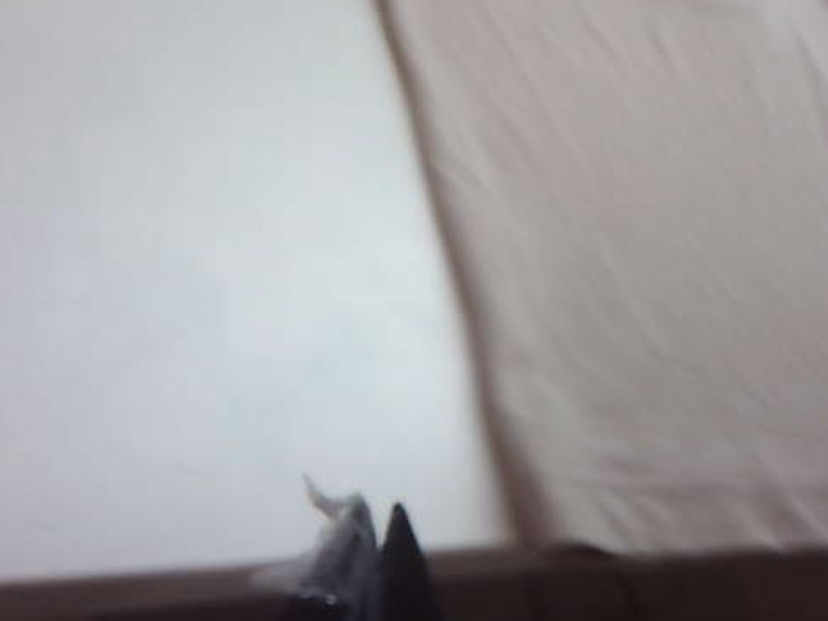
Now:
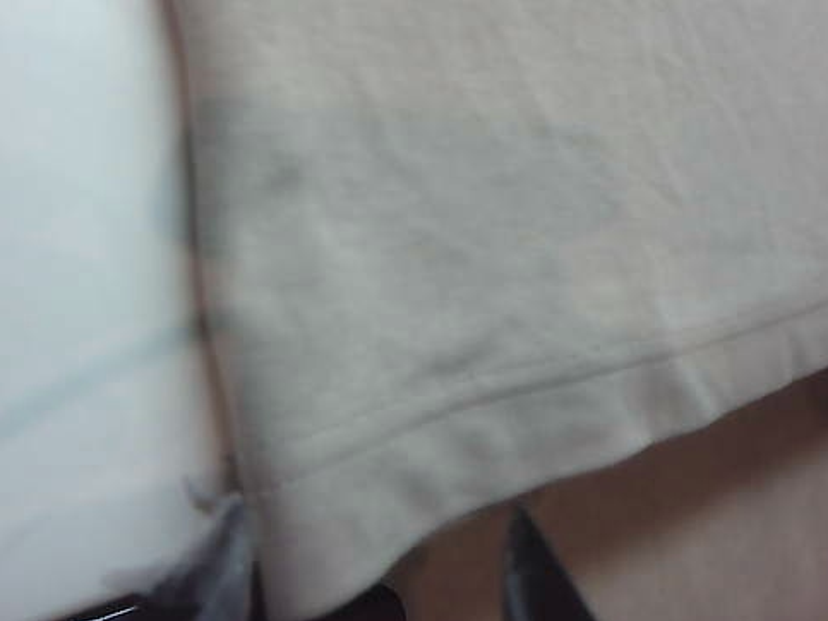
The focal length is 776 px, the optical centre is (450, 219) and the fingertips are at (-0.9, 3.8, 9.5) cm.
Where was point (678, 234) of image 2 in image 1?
[772, 425]
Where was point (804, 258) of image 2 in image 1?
out of view
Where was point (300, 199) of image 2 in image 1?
[533, 373]
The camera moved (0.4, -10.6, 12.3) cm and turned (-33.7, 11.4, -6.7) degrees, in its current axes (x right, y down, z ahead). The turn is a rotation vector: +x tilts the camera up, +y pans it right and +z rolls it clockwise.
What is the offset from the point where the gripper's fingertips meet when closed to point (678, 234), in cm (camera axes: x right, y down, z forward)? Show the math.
In image 1: (772, 425)
Lens distortion: small
With the camera's turn undone = (772, 425) rotated by (33.7, -11.4, 6.7) degrees = (604, -18)
Shift in y = -18 - 234 = -252 px
Pixels from centre = -18 - 219 = -237 px
Depth = (focal length * move down - pixels from centre * move ahead) / shift = (776 * (-10.6) - (-237) * 12.3) / (-252) = (-8225.6 - (-2915.1)) / (-252) = -5310.5 / (-252) = 21.1 cm
Right of the camera = (x - centre x) * depth / focal length = (678 - 450) * 21.1 / 776 = 6.2 cm
Down from the camera = (y - centre y) * depth / focal length = (234 - 219) * 21.1 / 776 = 0.4 cm
Offset = (right, down, depth) - fingertips = (6.2, 0.4, 21.1) - (-0.9, 3.8, 9.5) = (7.1, -3.4, 11.6) cm
Between the fingers? no
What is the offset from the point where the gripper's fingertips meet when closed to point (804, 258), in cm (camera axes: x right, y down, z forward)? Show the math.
In image 1: out of view, so can't triangulate
Estimated depth ~ 24.2 cm
Right of the camera = (x - centre x) * depth / focal length = (804 - 450) * 24.2 / 776 = 11.0 cm
Down from the camera = (y - centre y) * depth / focal length = (258 - 219) * 24.2 / 776 = 1.2 cm
Offset = (right, down, depth) - fingertips = (11.0, 1.2, 24.2) - (-0.9, 3.8, 9.5) = (11.9, -2.6, 14.7) cm
Between the fingers? no
